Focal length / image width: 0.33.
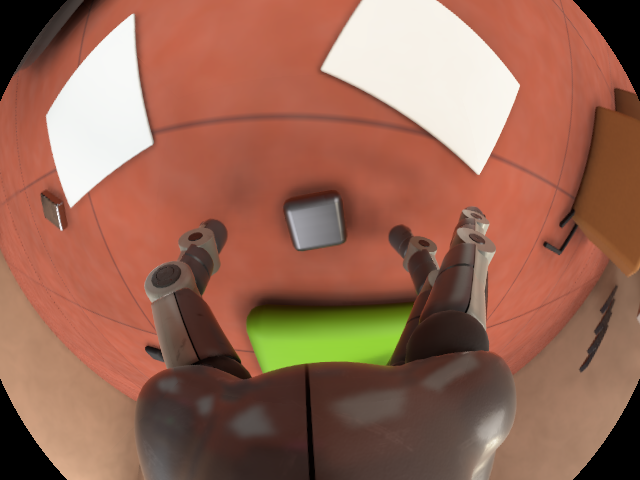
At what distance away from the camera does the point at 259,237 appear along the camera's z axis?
0.644 feet

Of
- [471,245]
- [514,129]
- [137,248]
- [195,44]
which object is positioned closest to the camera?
[471,245]

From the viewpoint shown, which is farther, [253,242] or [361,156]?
[253,242]

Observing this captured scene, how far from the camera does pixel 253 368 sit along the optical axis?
1.162 ft

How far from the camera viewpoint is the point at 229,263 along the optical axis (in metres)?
0.211

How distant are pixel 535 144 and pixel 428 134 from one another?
179 millimetres

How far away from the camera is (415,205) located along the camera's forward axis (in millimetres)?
186

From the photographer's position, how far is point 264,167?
0.161m

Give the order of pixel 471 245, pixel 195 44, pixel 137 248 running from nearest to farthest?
pixel 471 245, pixel 195 44, pixel 137 248

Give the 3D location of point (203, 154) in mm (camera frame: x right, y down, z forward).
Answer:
(-99, -73, 150)

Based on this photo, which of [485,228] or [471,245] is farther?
[485,228]

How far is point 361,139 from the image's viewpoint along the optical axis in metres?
0.153

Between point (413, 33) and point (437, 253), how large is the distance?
0.745 ft

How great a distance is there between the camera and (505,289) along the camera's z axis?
0.280 m

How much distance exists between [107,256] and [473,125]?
1.578 feet

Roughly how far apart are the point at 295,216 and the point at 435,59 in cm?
18.2

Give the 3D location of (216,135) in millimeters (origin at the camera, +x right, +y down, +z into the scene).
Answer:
(-85, -86, 143)

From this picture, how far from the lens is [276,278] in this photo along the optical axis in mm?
225

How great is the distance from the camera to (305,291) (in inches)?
9.34

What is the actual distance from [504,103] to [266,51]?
0.746 feet

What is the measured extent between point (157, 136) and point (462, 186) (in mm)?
299

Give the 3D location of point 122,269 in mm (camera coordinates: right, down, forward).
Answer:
(-292, 44, 211)

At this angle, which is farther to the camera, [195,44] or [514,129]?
[514,129]
